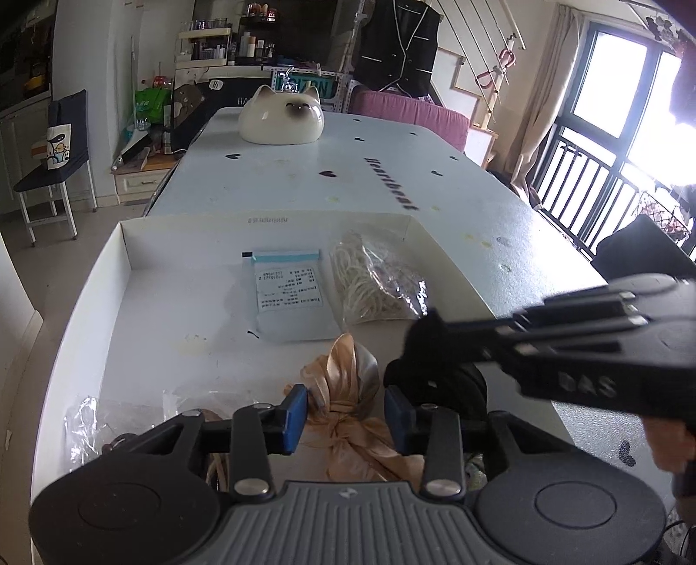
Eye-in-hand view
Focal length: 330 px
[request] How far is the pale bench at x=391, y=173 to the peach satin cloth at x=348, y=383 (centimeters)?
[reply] roughly 48.5 centimeters
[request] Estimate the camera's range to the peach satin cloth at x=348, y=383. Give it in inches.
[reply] roughly 6.4 inches
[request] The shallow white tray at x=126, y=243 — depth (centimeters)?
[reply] roughly 22.9 centimeters
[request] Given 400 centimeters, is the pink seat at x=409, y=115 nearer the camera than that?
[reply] yes
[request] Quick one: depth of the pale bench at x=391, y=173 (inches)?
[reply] roughly 21.3 inches
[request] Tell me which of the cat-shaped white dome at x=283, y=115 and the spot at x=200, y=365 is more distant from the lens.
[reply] the cat-shaped white dome at x=283, y=115
